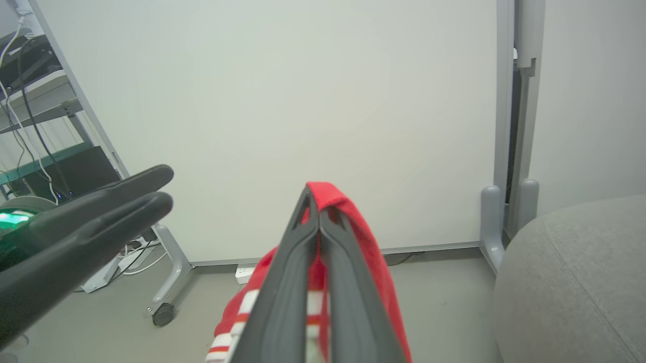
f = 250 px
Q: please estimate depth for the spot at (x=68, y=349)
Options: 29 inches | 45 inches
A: 29 inches
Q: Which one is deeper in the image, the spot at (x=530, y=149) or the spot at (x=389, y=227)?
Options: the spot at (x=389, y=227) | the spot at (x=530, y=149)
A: the spot at (x=389, y=227)
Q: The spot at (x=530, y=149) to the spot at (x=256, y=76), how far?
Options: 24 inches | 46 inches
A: 24 inches
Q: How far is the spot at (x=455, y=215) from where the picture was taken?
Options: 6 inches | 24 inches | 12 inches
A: 24 inches
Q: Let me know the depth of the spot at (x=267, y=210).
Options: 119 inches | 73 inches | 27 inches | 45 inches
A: 27 inches
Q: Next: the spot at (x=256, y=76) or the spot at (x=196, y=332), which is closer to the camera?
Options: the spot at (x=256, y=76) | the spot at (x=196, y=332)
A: the spot at (x=256, y=76)
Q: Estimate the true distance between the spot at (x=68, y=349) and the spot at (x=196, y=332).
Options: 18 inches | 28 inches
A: 18 inches
